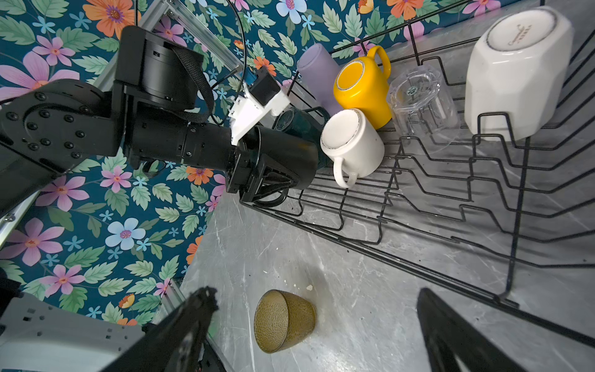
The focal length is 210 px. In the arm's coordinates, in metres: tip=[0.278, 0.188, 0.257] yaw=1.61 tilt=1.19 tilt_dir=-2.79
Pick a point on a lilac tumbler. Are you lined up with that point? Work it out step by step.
Lilac tumbler: at (317, 68)
Spot straight below the gripper: (432, 321)
Error right in the image ≈ -0.045 m
Error up in the image ≈ 0.360 m
Image right, in the arm's axes = (cos(yaw), sin(yaw)) = (cos(1.61), sin(1.61)) = (-0.039, 0.999)
Image up, in the arm's axes = (-sin(yaw), cos(yaw)) = (-0.999, -0.039)
Move = error right × image right + error up × image up = -0.045 × (-0.039, 0.999) + 0.360 × (-0.999, -0.039) = (-0.358, -0.059) m
Goal = tip + move = (0.278, 0.188) + (-0.358, -0.059) = (-0.080, 0.129) m
Distance to move = √((-0.358)² + (-0.059)²) = 0.363 m
Lined up (within 0.02 m)? 0.363 ≥ 0.02, so no
